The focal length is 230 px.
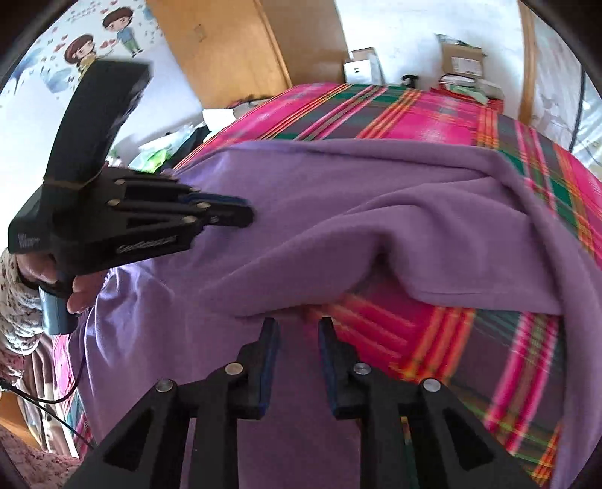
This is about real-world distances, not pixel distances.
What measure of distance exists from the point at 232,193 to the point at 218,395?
19.0 cm

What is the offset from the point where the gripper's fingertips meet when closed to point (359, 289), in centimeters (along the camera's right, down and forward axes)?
(3.6, -2.1, 0.5)

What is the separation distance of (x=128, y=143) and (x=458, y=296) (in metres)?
1.585

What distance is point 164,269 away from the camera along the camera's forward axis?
178 mm

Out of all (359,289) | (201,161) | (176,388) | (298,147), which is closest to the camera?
(176,388)

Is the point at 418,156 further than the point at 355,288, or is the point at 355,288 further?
the point at 418,156

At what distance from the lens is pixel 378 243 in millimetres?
117

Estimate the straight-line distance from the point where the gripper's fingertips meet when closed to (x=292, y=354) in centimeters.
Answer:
1.7

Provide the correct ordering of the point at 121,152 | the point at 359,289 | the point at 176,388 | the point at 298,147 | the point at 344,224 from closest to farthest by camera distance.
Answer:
1. the point at 176,388
2. the point at 344,224
3. the point at 359,289
4. the point at 298,147
5. the point at 121,152

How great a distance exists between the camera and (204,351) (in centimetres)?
13.1

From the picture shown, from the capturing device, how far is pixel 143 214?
4.00 inches

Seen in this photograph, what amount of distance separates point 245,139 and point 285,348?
0.303m

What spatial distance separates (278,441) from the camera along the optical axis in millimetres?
92

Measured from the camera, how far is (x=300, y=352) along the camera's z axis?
119mm

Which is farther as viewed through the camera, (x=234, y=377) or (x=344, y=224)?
(x=344, y=224)

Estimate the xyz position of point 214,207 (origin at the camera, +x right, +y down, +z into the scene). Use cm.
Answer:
(-5.7, -3.8, 14.7)

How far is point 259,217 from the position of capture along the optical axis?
0.590ft

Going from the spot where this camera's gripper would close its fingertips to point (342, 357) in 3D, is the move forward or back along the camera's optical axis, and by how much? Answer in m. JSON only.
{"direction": "back", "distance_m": 0.042}

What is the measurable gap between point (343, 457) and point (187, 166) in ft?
1.139

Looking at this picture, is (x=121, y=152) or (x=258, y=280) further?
(x=121, y=152)

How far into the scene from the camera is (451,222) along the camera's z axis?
0.355 feet

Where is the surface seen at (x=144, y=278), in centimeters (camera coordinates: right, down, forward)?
(-14.2, 1.4, 17.9)

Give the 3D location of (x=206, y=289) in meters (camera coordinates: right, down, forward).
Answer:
(-0.063, 0.017, 0.149)

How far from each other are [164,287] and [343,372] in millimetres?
160

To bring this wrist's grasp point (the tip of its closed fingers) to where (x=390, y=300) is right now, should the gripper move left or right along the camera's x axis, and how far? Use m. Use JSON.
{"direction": "right", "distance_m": 0.052}

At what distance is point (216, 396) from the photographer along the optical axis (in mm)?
62

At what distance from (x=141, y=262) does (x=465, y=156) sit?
0.316m
